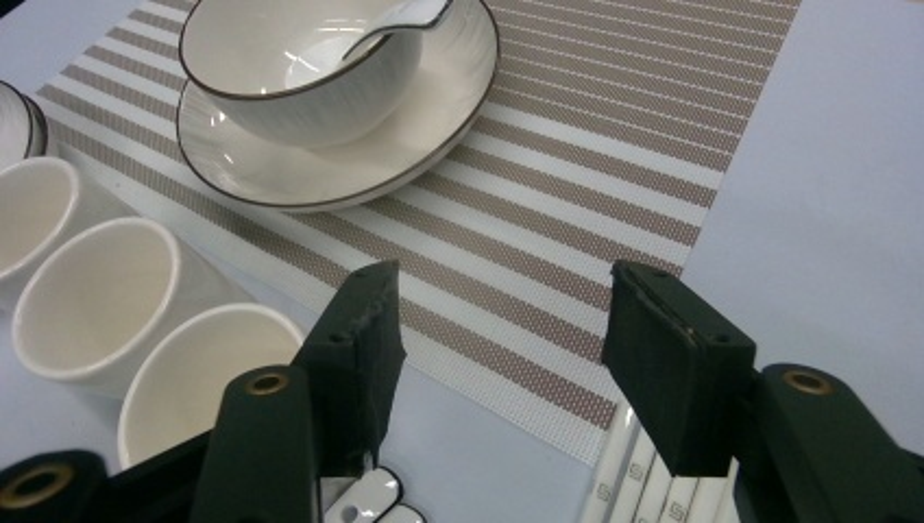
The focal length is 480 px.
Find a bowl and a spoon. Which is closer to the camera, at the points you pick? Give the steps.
Bowl: at (260, 49), depth ~ 25.8 cm
Spoon: at (393, 22), depth ~ 18.4 cm
Compare the depths: 18.4 < 25.8
Closer to the camera: spoon
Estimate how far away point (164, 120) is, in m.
0.309
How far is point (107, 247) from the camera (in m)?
0.184
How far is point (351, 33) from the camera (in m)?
0.263
